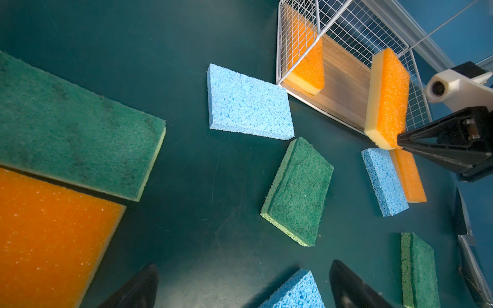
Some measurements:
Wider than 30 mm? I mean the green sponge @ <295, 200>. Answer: Yes
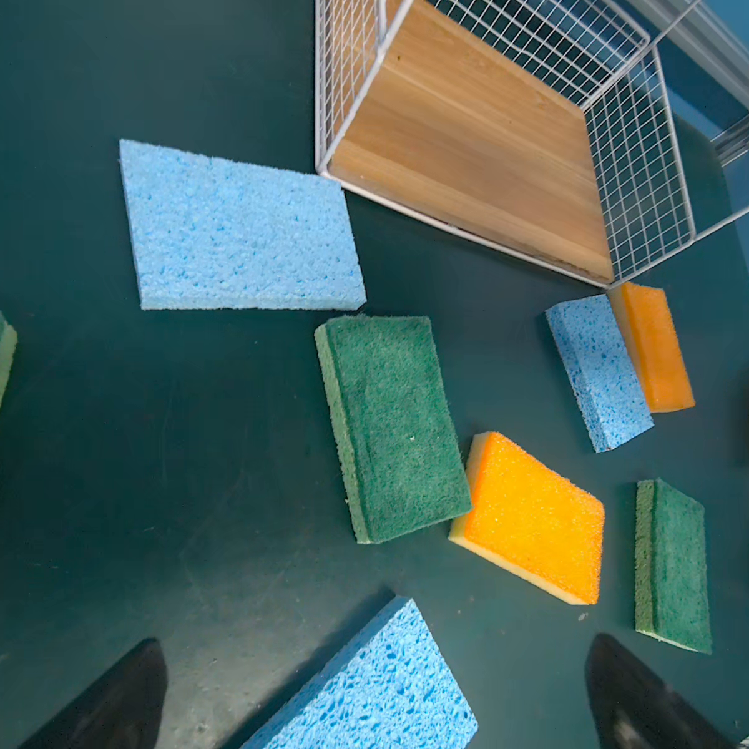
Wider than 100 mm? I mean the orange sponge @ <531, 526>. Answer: No
